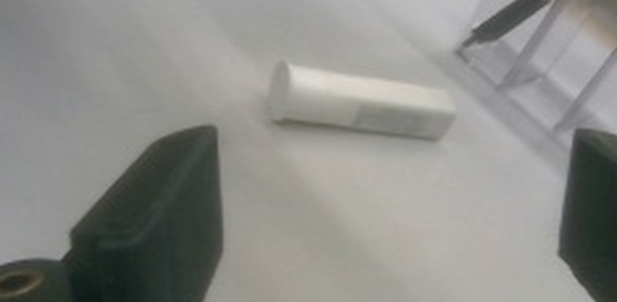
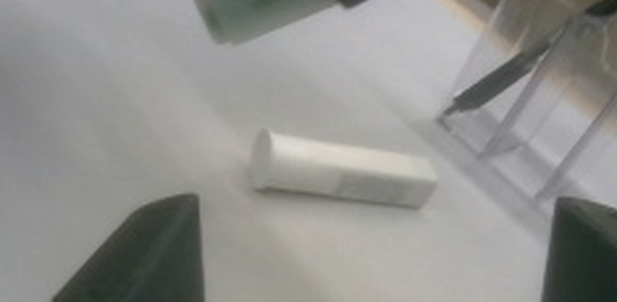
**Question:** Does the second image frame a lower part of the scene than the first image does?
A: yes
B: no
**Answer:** B

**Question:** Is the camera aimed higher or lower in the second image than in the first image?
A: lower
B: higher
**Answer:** B

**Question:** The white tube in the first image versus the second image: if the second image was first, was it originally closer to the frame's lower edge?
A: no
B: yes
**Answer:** B

